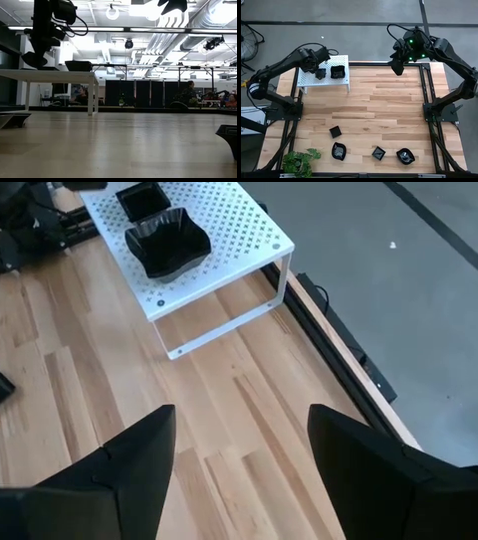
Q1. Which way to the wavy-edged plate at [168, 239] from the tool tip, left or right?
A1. left

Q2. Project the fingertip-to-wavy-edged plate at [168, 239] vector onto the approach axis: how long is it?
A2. approx. 36.2 cm

